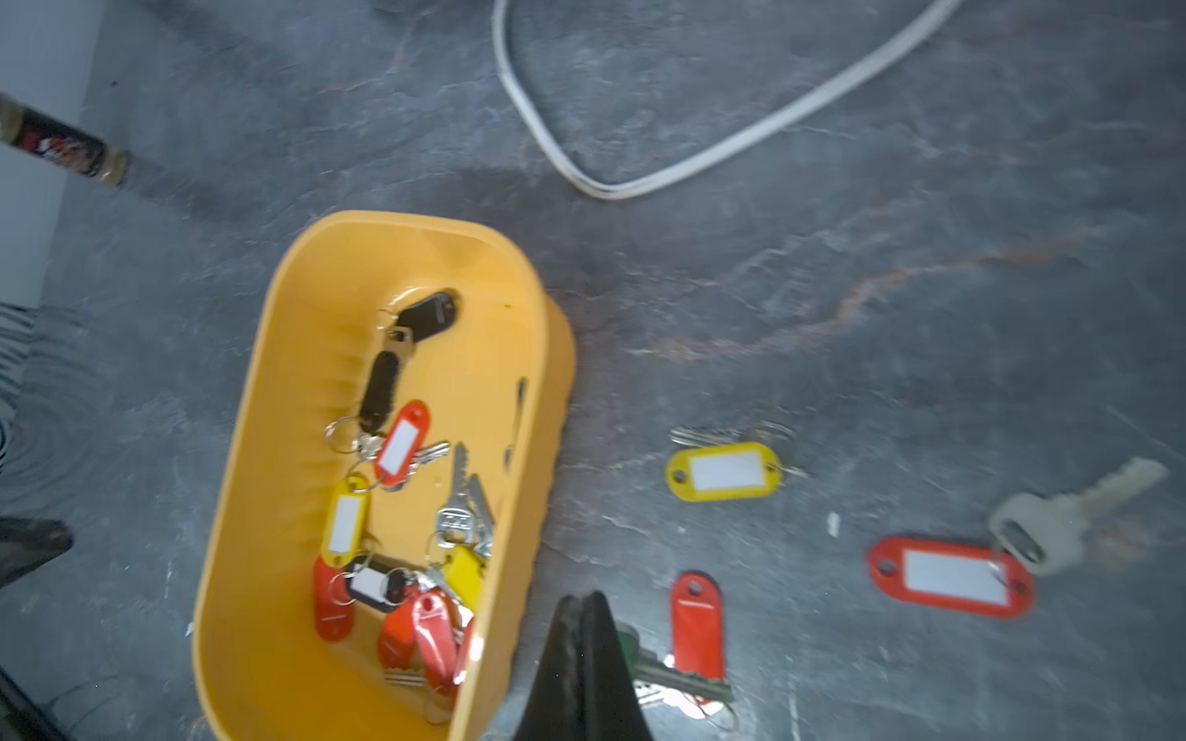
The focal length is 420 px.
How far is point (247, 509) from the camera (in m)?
0.220
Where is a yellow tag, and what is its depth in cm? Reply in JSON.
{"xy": [726, 472], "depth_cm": 18.5}
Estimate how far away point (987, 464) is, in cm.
15.6
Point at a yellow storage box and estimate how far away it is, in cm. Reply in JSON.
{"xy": [281, 685], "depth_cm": 21.8}
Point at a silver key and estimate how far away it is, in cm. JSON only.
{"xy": [1039, 528], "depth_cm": 14.9}
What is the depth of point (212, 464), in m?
0.320
